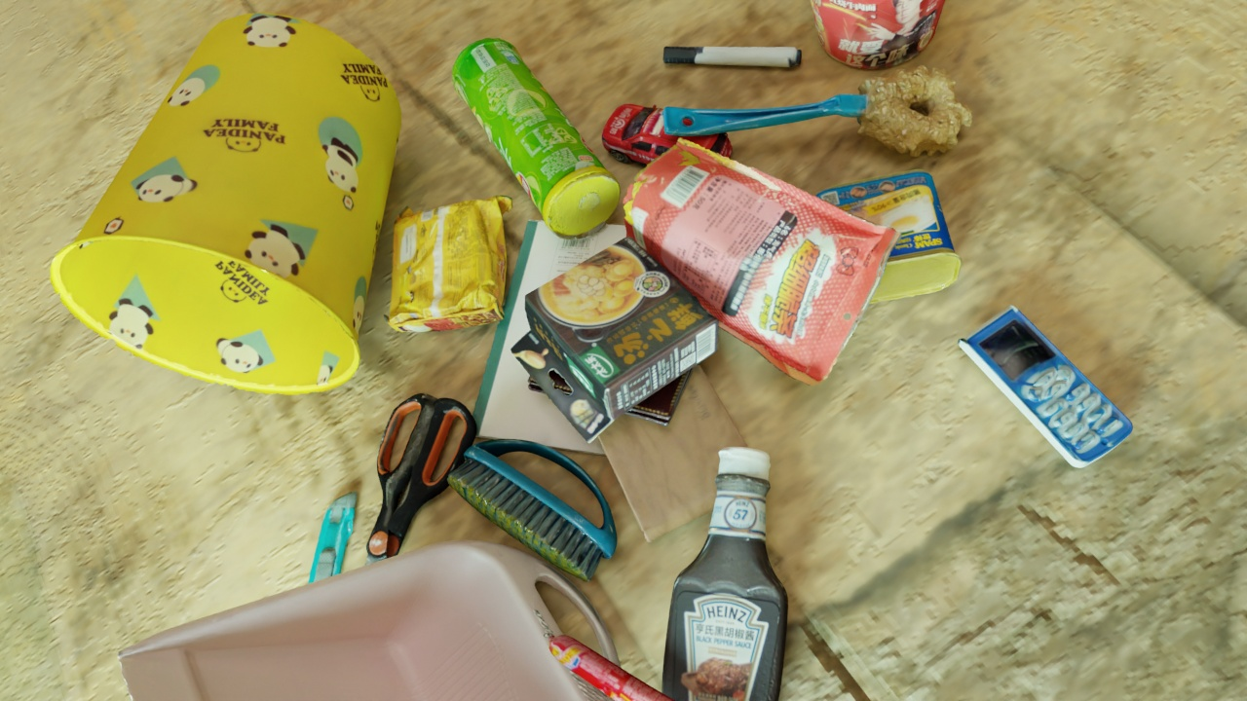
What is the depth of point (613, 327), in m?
0.657
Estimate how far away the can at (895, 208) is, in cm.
70.3
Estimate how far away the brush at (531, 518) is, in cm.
67.6
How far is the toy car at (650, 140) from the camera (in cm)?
79.6
